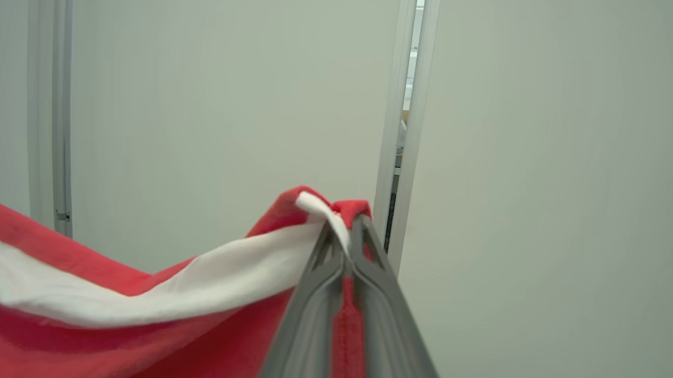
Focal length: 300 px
Operator: Along the viewing direction, how far away is point (277, 29)? Give it in inches.
Robot: 29.0in
Operator: Estimate the real-world distance between point (16, 21) and point (503, 164). Give it in inches.
Robot: 47.9in
Operator: Checking: how far is point (16, 21) from my camera right now? Give it in inches.
Robot: 29.1in
